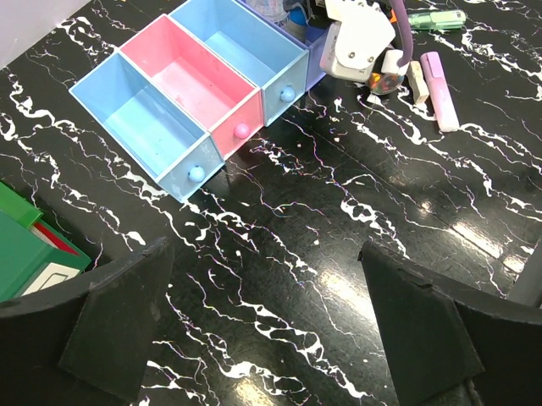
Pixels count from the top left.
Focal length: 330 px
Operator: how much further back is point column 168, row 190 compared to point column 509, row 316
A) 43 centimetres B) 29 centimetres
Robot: B
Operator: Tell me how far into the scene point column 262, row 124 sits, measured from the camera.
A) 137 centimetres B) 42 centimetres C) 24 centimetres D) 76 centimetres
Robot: B
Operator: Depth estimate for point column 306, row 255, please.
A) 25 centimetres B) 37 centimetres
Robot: B
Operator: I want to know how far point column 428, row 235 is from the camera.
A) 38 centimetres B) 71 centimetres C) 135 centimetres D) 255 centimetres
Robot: A
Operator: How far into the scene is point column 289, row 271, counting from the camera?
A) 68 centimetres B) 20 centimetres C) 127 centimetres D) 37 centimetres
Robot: D
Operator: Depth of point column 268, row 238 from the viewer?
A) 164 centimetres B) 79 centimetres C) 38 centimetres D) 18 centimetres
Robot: C
